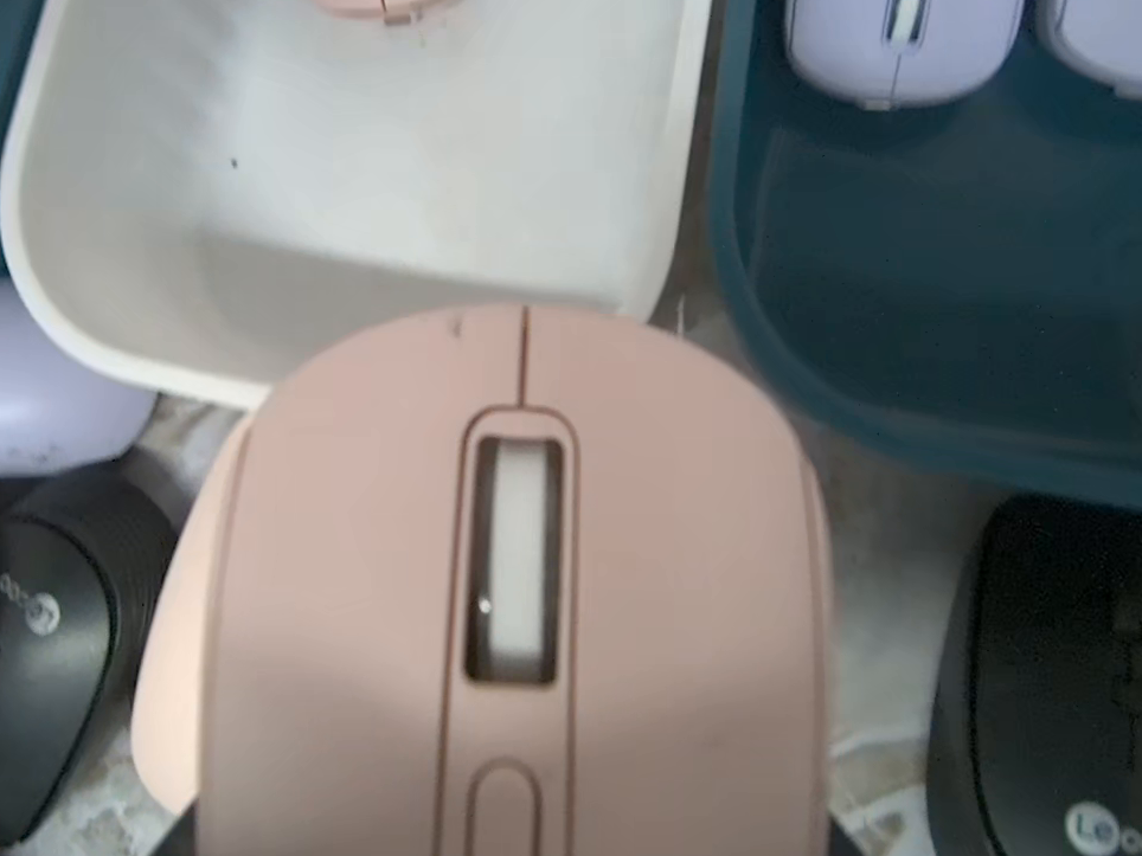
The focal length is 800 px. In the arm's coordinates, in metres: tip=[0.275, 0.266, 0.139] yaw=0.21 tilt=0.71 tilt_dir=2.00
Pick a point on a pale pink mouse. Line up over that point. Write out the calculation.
Pale pink mouse: at (513, 626)
Going straight down, the gripper lands at: (509, 803)
Gap right in the image ≈ 0.007 m
Gap up in the image ≈ 0.022 m
Image right, in the arm's axes = (cos(yaw), sin(yaw)) = (cos(0.21), sin(0.21)) = (0.978, 0.208)
Image up, in the arm's axes = (-sin(yaw), cos(yaw)) = (-0.208, 0.978)
Move = gap right × image right + gap up × image up = 0.007 × (0.978, 0.208) + 0.022 × (-0.208, 0.978) = (0.002, 0.023) m
New position = tip + move = (0.275, 0.266) + (0.002, 0.023) = (0.277, 0.289) m
Length of the move = √(0.002² + 0.023²) = 0.023 m
Lined up to begin with (within 0.02 m)? 0.023 ≥ 0.02, so no
